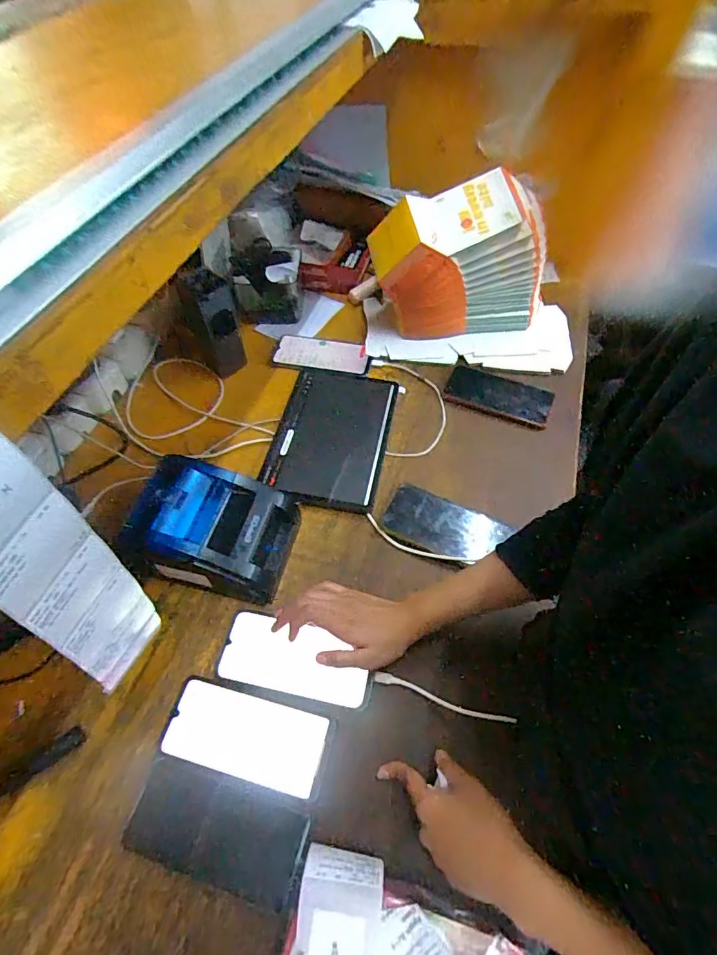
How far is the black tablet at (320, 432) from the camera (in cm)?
70.3
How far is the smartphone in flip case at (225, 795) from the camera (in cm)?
46.6
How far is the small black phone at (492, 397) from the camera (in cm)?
74.9
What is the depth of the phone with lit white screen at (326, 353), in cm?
80.6
